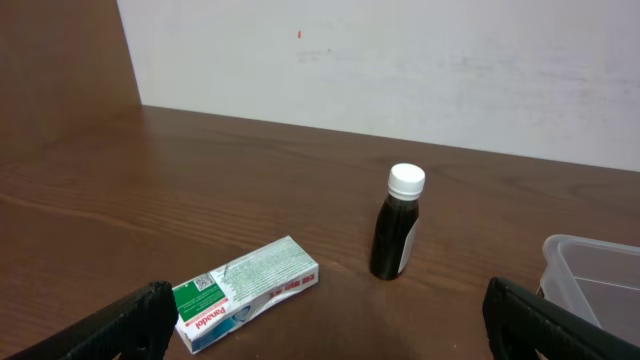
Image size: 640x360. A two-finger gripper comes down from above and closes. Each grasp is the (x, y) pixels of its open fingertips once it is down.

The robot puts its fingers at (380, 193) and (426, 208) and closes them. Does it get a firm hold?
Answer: Yes

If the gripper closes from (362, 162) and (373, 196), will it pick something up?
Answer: No

